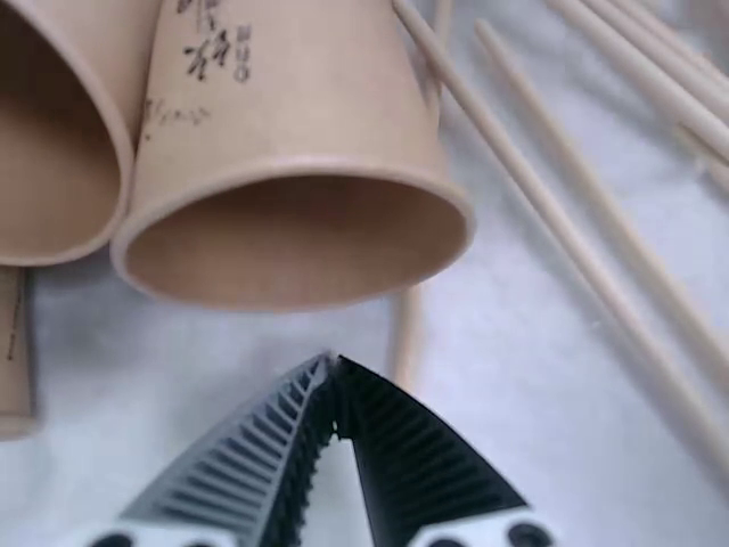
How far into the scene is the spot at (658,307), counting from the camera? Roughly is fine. 13 cm or so.
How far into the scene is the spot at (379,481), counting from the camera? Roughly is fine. 10 cm or so.
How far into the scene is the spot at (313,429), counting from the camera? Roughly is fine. 11 cm or so.
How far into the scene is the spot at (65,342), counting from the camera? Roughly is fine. 17 cm or so.
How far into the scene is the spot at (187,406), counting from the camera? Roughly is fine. 16 cm or so.
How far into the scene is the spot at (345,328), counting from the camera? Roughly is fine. 15 cm or so.
